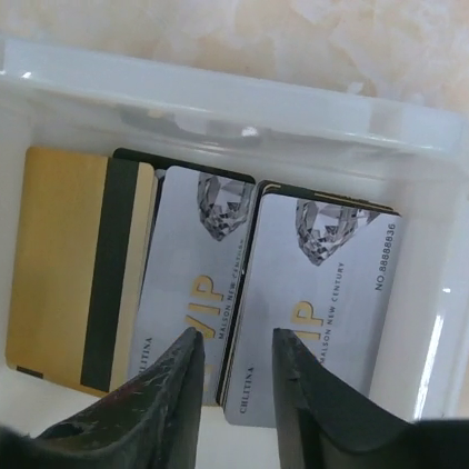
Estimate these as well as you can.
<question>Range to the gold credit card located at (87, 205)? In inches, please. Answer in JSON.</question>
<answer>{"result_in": 6.9}</answer>
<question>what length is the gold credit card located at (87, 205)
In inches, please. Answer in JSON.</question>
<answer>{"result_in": 3.4}</answer>
